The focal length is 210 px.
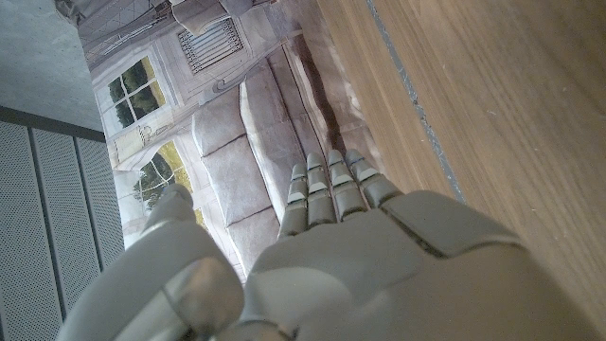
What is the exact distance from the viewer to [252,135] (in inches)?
21.60

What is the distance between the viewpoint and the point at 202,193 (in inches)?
23.18

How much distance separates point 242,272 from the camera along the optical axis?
1.839 feet

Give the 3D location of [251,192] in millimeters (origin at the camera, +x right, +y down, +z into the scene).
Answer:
(-122, 41, 551)

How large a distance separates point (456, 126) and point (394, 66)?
0.440 ft

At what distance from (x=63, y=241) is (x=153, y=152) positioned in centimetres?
101.3

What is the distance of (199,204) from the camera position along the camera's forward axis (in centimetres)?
59.5

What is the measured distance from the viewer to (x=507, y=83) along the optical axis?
0.519ft

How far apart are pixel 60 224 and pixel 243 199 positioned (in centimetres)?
126.6

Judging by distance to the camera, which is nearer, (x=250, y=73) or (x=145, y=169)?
(x=250, y=73)

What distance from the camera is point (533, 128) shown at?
152 millimetres

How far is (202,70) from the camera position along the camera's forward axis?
27.03 inches

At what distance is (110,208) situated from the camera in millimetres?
1374

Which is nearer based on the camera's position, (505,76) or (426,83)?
(505,76)

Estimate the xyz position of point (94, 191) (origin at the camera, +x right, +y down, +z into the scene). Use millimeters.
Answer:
(-1275, 94, 1324)

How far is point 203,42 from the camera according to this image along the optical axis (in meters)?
0.686

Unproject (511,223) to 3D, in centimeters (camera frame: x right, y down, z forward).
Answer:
(20.3, 4.2, 20.1)

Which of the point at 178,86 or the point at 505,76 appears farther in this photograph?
the point at 178,86

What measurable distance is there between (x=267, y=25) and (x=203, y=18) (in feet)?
0.696

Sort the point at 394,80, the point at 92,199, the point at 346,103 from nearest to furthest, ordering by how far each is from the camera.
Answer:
the point at 394,80
the point at 346,103
the point at 92,199

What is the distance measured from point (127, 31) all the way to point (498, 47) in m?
1.035

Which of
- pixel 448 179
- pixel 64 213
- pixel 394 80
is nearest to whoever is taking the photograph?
pixel 448 179

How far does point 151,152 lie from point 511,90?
29.88 inches
